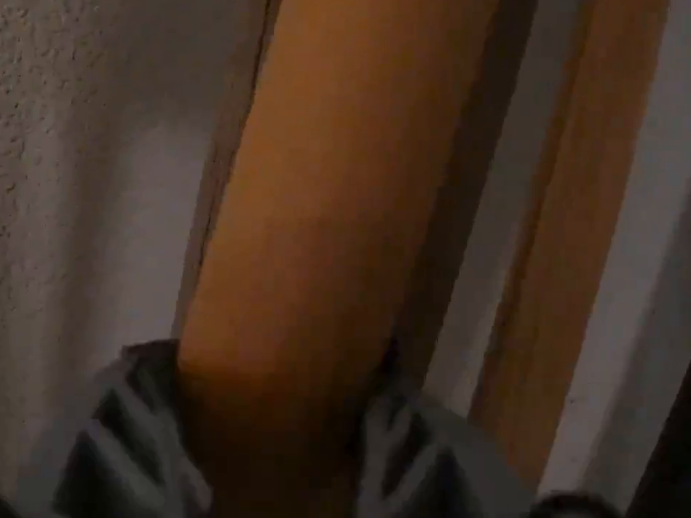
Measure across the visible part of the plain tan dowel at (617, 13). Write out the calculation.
True size ≈ 2.1 cm
Edges: (581, 5), (664, 24)
Apparent size = √((664 - 581)² + (24 - 5)²) = 85 px
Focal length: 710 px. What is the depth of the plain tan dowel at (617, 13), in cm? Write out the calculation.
Distance from the camera = focal length · true size / apparent size = 710 · 2.1 / 85 = 17.5 cm
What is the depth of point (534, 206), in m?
0.18
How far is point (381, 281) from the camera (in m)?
0.10
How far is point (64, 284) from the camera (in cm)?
28.1
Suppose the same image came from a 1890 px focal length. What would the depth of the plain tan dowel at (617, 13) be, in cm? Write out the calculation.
Distance from the camera = focal length · true size / apparent size = 1890 · 2.1 / 85 = 46.7 cm
